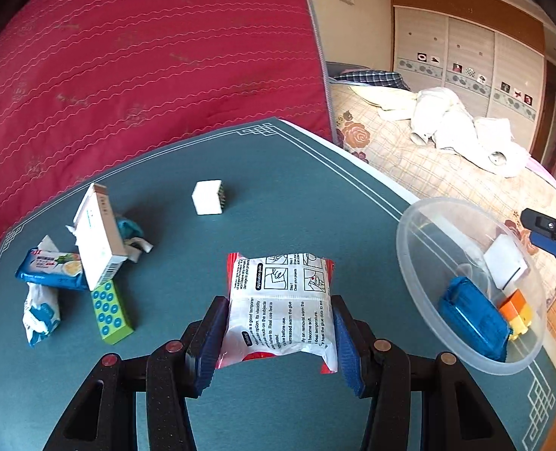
Taking pixel (135, 362) as the closer one, how much farther is pixel (147, 128)? Answer: Estimated 424 mm.
pixel (306, 295) vs pixel (144, 291), which is further away Answer: Pixel (144, 291).
how far pixel (157, 278) from pixel (306, 295) Answer: Looks like 171 mm.
Distance from camera to pixel (423, 234) minus distance to pixel (157, 278): what is it? Answer: 36 mm, approximately.
